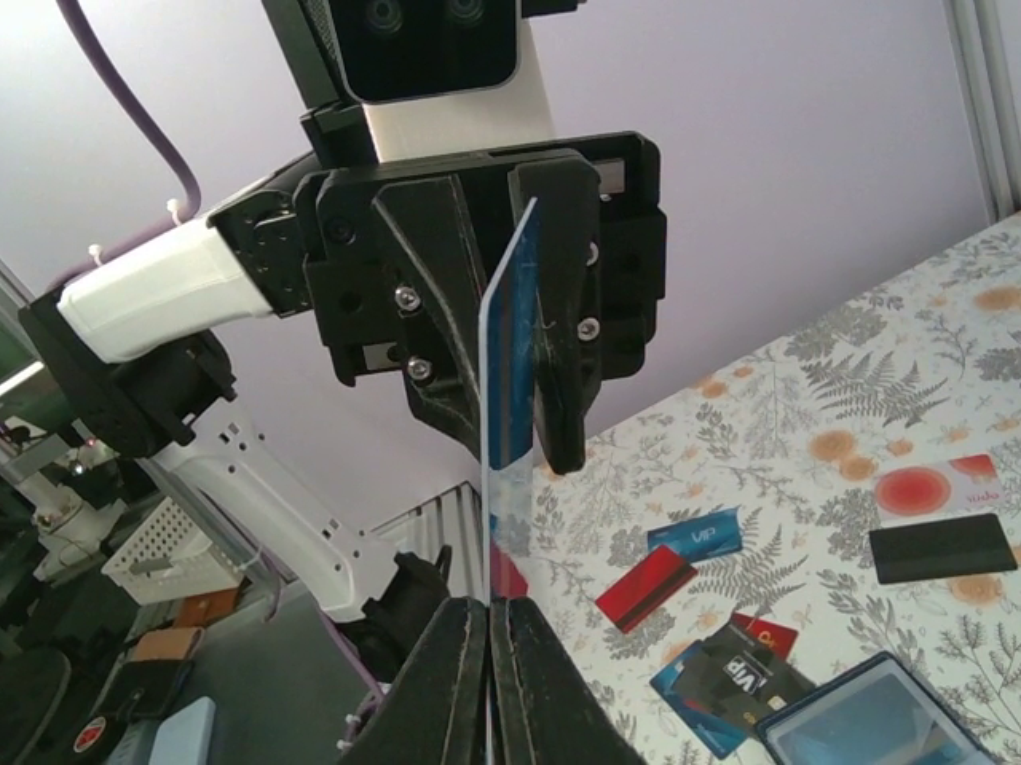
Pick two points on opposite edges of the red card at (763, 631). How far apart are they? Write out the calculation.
Real size: about 4.9 cm
Endpoints: (731, 615), (791, 645)
Size in the image = sqrt((791 - 731)^2 + (645 - 615)^2) = 67 px
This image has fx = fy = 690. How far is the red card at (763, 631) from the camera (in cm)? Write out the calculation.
Depth = focal length * real size / size in the image = 690 * 4.9 / 67 = 50.5 cm
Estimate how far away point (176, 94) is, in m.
0.661
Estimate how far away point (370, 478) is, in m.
0.882
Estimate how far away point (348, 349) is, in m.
0.206
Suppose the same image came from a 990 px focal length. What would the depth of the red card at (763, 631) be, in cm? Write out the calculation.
Depth = focal length * real size / size in the image = 990 * 4.9 / 67 = 72.4 cm
